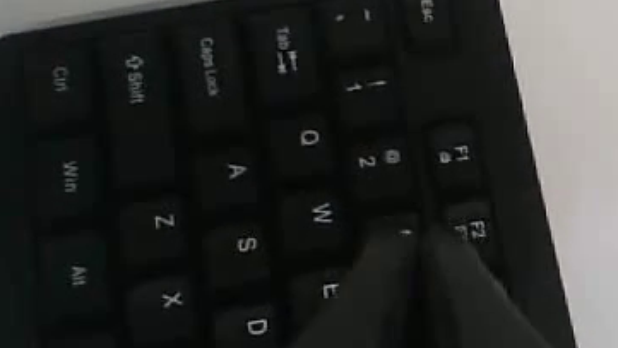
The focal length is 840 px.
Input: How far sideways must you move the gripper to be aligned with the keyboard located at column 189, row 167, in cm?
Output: left by 5.4 cm
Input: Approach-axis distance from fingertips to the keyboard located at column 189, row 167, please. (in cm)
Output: 8.9 cm
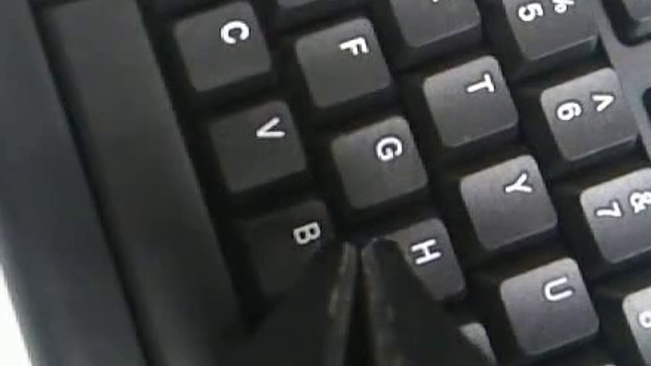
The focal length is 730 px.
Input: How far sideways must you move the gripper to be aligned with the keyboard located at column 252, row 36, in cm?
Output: left by 1.8 cm
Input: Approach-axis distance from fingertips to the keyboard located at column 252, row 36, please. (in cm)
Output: 2.5 cm
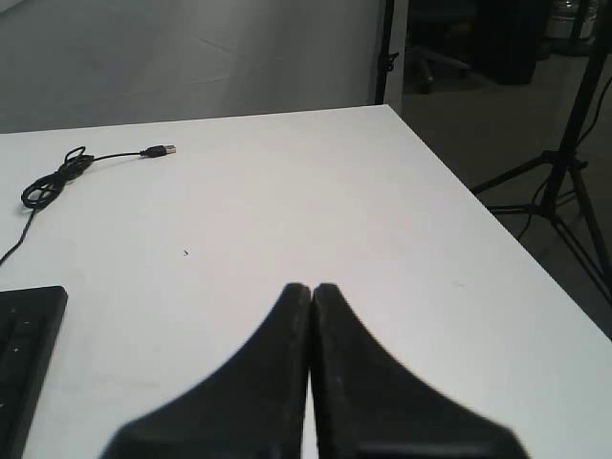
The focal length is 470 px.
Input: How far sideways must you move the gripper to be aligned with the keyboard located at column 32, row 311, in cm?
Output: left by 18.0 cm
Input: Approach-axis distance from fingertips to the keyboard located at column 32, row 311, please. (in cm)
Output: 17.4 cm
